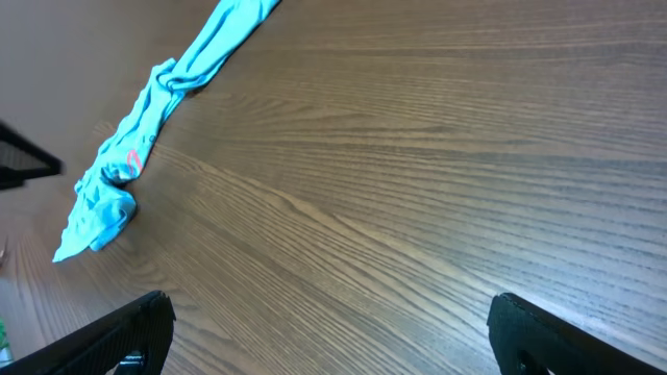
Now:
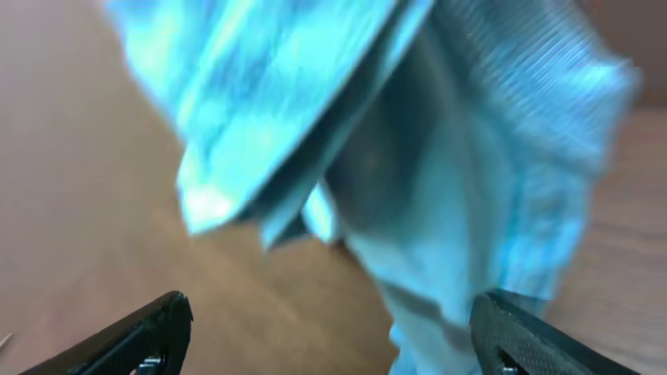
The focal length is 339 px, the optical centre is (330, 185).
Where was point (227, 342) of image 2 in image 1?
[171, 200]
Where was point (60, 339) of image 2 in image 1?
[47, 238]
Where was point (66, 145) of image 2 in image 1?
out of view
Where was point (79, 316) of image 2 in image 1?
[56, 220]
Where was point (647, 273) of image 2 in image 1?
[425, 80]
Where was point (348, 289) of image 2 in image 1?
[249, 141]
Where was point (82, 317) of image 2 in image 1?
[59, 219]
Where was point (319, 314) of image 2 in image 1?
[230, 163]
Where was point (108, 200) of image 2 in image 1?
[46, 122]
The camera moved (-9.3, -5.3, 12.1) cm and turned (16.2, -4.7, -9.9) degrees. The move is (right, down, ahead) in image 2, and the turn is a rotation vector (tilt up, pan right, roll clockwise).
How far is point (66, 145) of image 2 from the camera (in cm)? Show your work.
Same point in image 1: out of view, so can't triangulate
Depth by eye: about 64.5 cm
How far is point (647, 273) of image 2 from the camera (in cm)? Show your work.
Same point in image 1: (425, 80)
Lens distortion: small
Without the rotation = (425, 80) rotated by (-16.2, 4.7, 9.9) degrees = (460, 197)
Parallax in x = 460 - 647 = -187 px
Pixels from centre = 460 - 330 = 130 px
Depth = (focal length * move right - pixels from centre * move ahead) / parallax = (339 * (-9.3) - 130 * 12.1) / (-187) = (-3152.7 - 1573) / (-187) = -4725.7 / (-187) = 25.3 cm
